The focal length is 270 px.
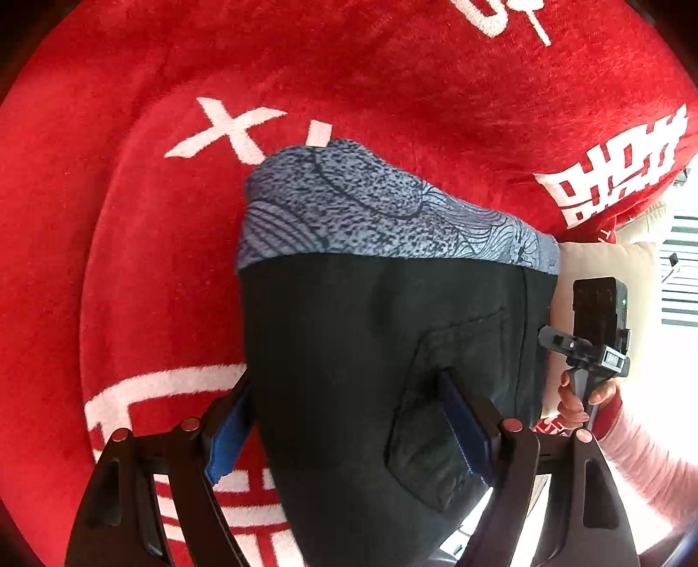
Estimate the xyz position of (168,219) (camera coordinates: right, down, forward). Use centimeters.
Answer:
(-9.8, -4.1, 11.3)

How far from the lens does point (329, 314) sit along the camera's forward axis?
0.083m

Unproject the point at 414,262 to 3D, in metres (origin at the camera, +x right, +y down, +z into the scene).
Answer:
(0.023, -0.014, 0.101)

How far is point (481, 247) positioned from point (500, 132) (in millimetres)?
150

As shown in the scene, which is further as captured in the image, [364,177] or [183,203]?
[183,203]

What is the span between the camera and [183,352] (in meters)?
0.114

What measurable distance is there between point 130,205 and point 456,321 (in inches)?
7.12

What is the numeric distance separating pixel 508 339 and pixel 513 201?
0.898ft

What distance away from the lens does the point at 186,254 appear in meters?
0.118

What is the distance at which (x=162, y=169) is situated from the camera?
0.364 ft

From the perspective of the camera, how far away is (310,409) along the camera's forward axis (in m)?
0.080

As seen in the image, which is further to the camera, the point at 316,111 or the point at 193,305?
the point at 316,111

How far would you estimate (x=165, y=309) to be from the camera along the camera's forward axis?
11.1 cm

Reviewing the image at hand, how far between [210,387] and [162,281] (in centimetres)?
6.0

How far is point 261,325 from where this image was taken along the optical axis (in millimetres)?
82

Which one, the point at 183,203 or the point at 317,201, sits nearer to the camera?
the point at 317,201

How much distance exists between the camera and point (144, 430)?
100 millimetres

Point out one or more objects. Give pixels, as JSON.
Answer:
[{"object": "grey-blue patterned hem band", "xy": [378, 220]}]
